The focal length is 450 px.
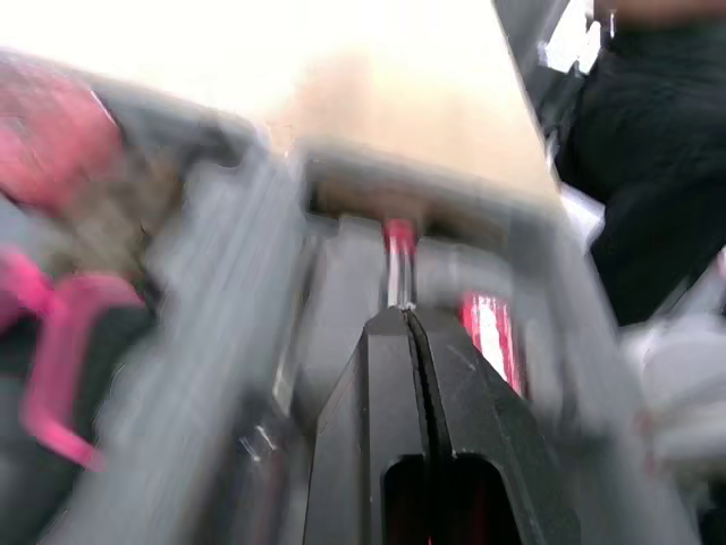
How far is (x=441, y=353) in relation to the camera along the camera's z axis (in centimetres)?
7.2

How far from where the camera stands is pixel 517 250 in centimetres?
18.1

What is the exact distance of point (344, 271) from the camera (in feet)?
0.466

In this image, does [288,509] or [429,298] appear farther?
[429,298]

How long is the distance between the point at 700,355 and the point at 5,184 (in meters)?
0.354

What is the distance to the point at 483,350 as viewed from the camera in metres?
0.132

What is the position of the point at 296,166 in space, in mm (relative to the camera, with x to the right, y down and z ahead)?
(-27, -39, 166)

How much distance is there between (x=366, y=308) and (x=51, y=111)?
0.401 feet

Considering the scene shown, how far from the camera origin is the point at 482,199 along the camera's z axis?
181 mm

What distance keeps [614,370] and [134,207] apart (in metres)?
0.154

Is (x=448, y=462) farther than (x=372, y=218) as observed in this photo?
No

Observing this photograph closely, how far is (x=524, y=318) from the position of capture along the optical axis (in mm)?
153

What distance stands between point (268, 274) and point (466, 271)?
0.068 meters

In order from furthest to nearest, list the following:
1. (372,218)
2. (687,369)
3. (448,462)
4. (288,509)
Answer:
1. (687,369)
2. (372,218)
3. (288,509)
4. (448,462)

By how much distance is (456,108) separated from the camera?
27.8cm

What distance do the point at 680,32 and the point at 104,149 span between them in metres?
1.044

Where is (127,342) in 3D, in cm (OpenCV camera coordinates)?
(-5.8, 1.7, 10.6)

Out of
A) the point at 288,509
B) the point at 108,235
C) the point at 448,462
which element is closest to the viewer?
the point at 448,462

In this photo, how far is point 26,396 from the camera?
92mm

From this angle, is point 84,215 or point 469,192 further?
point 469,192

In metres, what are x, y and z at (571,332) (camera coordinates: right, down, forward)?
(0.067, 0.020, 0.150)

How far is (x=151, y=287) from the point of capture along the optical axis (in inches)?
4.65
